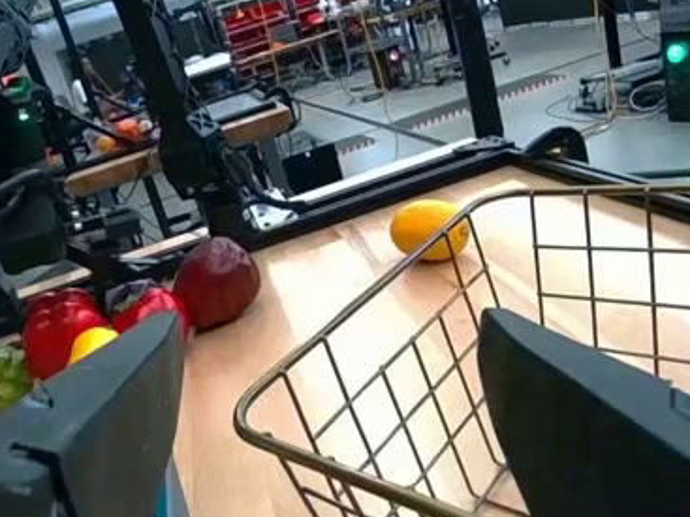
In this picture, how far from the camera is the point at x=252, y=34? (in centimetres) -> 458.9
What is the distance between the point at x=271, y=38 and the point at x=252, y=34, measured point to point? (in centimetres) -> 15.7
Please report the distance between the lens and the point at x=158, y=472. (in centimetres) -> 8.8
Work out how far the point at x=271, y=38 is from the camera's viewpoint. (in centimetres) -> 456.6
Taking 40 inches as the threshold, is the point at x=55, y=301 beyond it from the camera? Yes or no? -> No.
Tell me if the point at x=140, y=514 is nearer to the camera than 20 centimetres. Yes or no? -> Yes.
